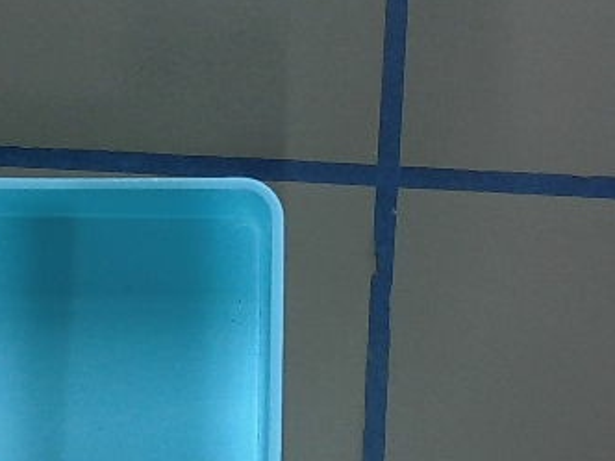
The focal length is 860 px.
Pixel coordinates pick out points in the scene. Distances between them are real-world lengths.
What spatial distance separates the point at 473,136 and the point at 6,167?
22.5 centimetres

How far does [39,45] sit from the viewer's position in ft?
1.334

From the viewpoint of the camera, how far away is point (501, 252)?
413mm

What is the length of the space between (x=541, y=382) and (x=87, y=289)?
0.218m

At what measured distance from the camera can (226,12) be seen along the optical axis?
410 millimetres

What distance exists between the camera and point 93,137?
0.407m

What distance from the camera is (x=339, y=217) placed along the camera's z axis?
41.1cm

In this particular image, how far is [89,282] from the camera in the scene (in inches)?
15.91

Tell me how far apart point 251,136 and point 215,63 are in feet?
0.129

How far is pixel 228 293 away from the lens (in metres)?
0.406

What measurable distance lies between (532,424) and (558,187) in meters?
0.112

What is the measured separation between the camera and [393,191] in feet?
1.352

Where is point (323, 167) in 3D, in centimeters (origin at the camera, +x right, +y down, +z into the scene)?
(0.7, -3.0, 41.1)

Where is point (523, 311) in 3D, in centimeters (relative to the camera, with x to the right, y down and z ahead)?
(10.1, 3.8, 41.3)

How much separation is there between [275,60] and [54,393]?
19.1 cm

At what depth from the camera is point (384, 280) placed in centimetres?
41.1

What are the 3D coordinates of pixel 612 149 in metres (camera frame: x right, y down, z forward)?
(0.144, -0.039, 0.416)
